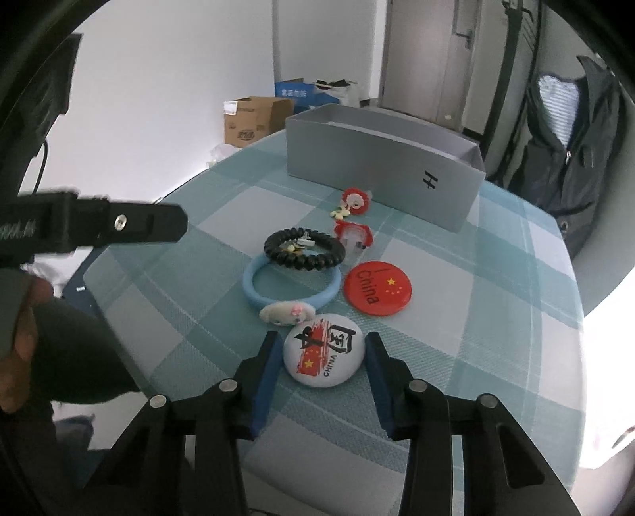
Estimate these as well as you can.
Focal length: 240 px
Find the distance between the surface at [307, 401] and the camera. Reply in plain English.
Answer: The distance from the camera to the surface at [307, 401] is 0.108 m.
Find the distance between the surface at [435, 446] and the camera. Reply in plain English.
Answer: The distance from the camera to the surface at [435, 446] is 0.048 m.
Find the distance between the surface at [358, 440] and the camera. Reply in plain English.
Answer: The distance from the camera to the surface at [358, 440] is 0.095 m.
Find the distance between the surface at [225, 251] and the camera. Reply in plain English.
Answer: The distance from the camera to the surface at [225, 251] is 0.168 m.
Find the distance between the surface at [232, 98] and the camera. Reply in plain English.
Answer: The distance from the camera to the surface at [232, 98] is 0.837 m.
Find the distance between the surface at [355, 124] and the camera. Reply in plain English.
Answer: The distance from the camera to the surface at [355, 124] is 0.252 m.
